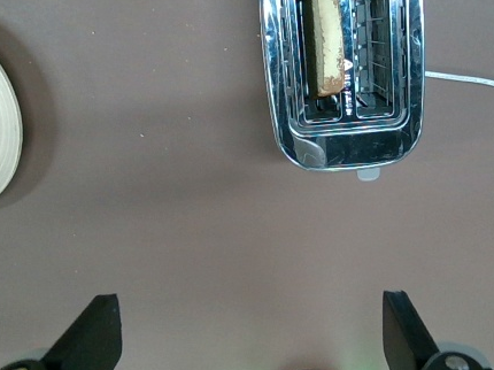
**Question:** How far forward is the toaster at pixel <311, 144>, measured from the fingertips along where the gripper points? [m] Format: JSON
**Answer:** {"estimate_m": 0.286}

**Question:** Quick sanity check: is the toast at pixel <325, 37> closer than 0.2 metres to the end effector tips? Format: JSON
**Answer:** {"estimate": false}

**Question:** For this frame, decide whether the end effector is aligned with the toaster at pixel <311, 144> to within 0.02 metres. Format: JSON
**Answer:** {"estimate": false}

